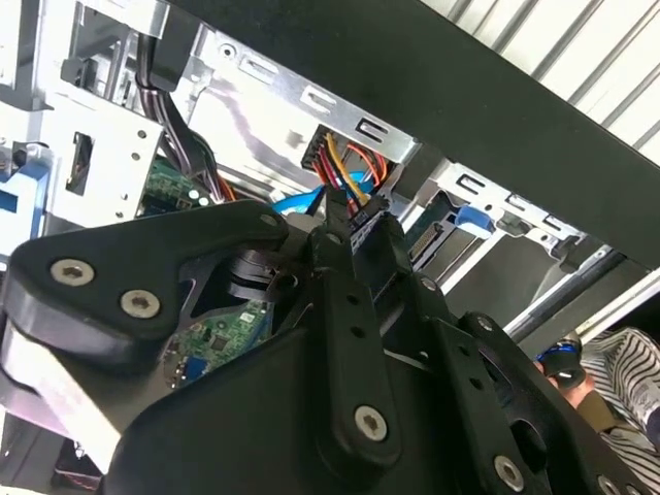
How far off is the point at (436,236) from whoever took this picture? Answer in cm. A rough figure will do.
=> 20 centimetres from the camera.
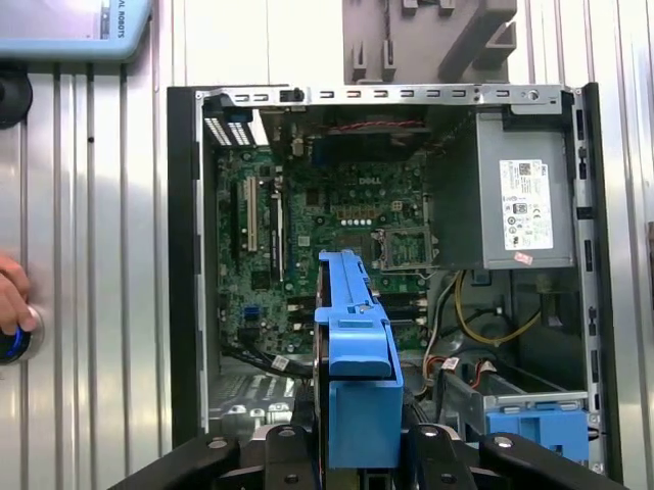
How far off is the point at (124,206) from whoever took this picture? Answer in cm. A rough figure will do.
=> 50 centimetres from the camera.
